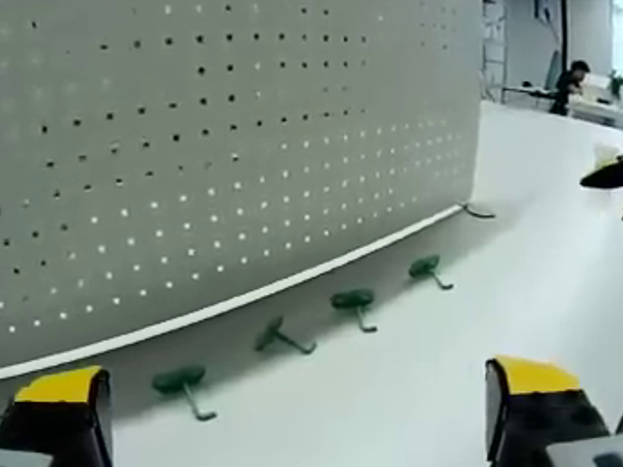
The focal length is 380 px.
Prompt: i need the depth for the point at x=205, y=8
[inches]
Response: 10.0

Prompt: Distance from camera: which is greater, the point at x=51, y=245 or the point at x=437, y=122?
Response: point at x=437, y=122

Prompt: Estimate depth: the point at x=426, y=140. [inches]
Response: 19.0

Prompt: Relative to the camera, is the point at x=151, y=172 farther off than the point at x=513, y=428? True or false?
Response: True.

